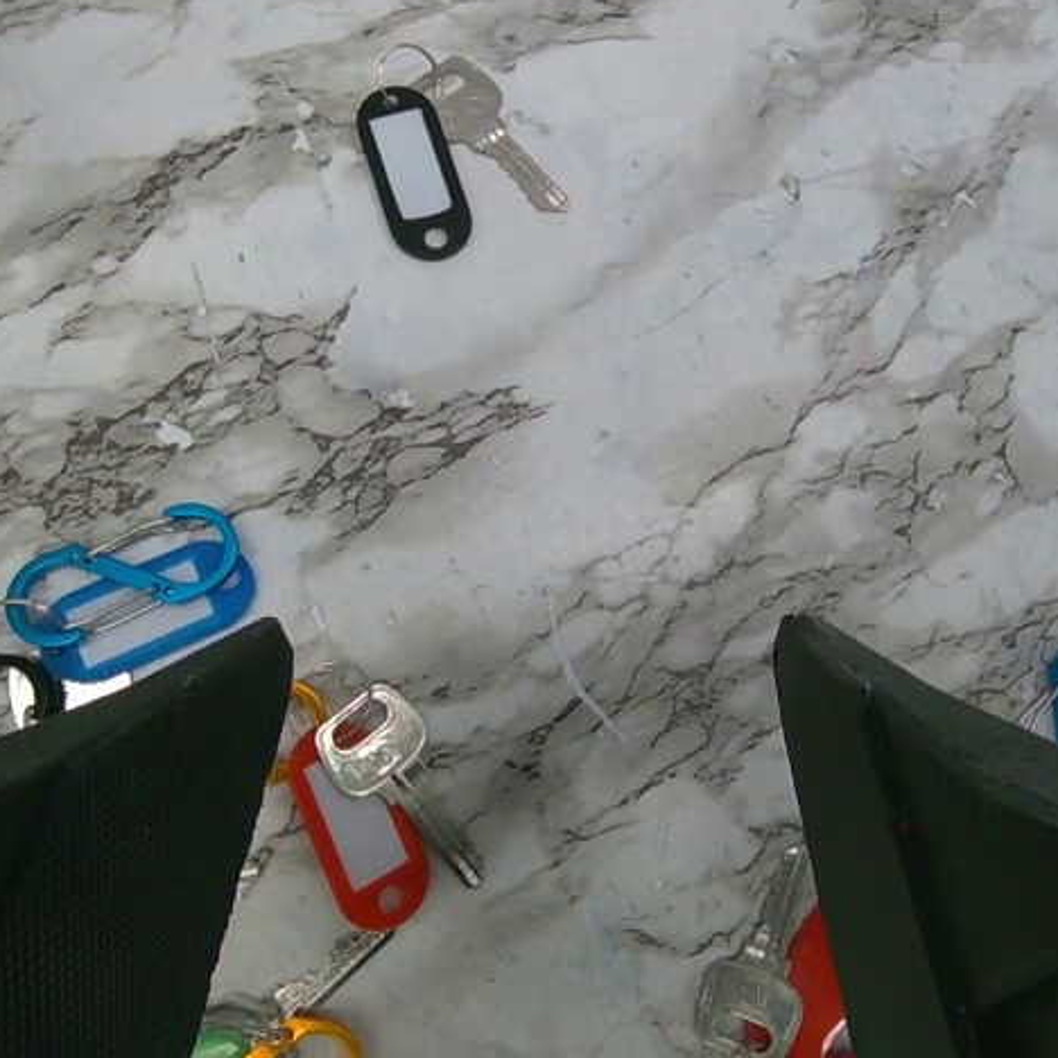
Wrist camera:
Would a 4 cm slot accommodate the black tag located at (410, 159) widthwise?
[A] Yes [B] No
A
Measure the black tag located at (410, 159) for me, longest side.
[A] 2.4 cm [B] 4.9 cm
B
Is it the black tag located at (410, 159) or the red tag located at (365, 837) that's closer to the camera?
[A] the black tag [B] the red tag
B
